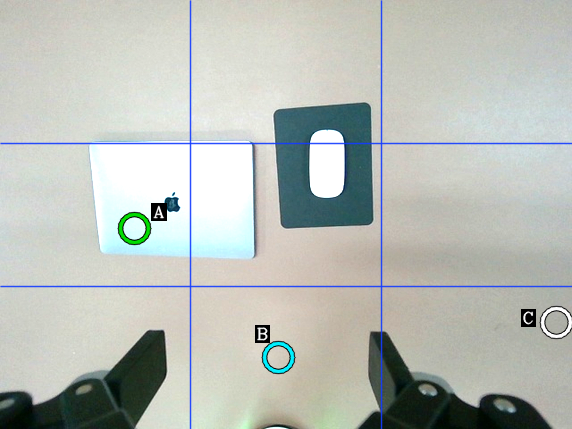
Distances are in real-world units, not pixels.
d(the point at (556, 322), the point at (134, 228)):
0.79 m
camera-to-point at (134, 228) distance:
0.66 m
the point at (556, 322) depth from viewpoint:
0.62 m
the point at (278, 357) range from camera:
0.68 m
